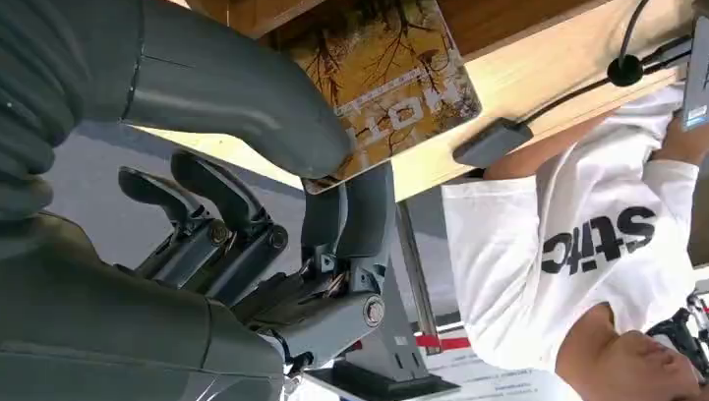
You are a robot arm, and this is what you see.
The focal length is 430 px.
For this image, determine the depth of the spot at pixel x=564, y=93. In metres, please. About 0.413 metres.
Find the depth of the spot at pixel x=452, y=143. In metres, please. About 0.459 metres.
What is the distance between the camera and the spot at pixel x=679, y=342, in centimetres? About 356.4 centimetres.
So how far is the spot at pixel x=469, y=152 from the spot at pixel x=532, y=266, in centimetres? About 28.1 centimetres.
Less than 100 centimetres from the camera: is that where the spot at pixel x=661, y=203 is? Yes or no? Yes.
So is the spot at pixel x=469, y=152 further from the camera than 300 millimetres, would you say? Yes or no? Yes.
